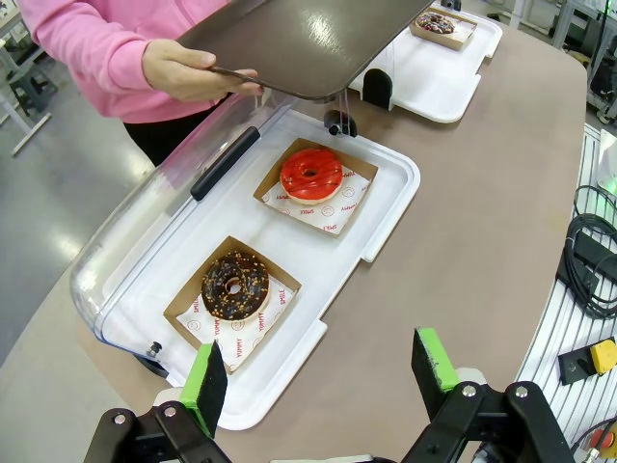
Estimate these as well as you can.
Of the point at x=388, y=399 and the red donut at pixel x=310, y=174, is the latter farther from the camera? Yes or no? Yes.
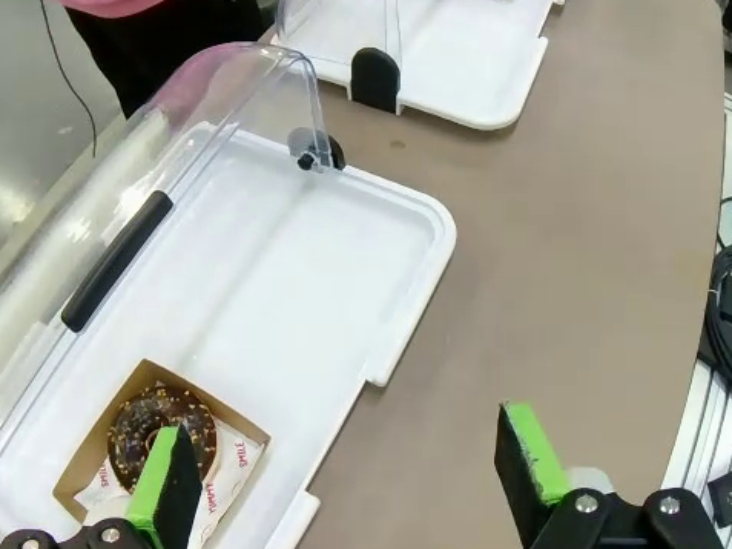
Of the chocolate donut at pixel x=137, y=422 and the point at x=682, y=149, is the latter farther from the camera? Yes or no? Yes.
